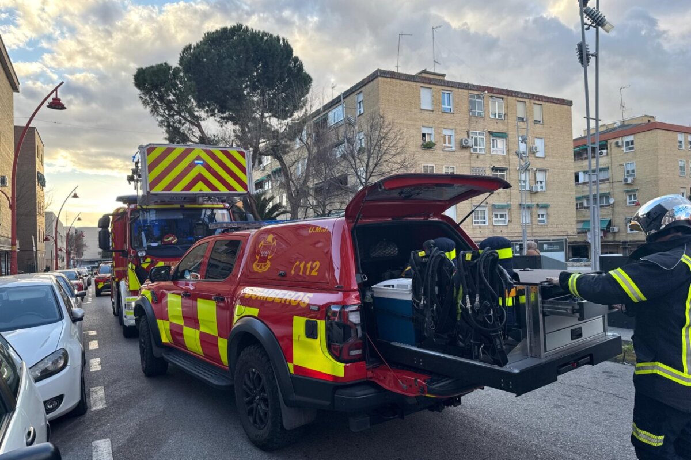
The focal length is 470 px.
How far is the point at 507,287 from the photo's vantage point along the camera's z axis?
306 cm

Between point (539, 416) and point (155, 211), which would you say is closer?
point (539, 416)

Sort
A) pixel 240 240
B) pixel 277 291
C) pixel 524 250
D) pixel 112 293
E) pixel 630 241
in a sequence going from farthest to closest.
pixel 630 241
pixel 524 250
pixel 112 293
pixel 240 240
pixel 277 291

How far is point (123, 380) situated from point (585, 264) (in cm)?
3842

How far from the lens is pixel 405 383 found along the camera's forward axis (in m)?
3.16

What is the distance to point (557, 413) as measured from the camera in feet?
15.4

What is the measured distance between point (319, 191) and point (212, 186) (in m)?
11.4

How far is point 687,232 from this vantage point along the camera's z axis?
8.95ft

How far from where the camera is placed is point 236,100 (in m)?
22.1

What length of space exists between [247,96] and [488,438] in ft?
68.2

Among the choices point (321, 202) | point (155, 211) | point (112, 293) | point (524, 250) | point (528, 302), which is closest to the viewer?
point (528, 302)

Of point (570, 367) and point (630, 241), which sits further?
point (630, 241)

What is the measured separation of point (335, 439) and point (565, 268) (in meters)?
10.4

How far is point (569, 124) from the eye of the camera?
38562mm

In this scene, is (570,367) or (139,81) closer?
(570,367)

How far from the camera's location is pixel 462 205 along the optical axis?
3159cm

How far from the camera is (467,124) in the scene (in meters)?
33.6

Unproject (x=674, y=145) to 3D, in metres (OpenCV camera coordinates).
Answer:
(32.50, -8.39, 46.69)

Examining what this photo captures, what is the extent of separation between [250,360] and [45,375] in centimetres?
196

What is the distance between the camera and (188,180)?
8352 millimetres

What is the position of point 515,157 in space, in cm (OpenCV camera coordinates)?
(1293, -549, 3591)

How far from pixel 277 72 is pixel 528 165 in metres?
20.8

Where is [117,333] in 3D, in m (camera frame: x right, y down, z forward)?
(-4.79, 2.19, 9.94)
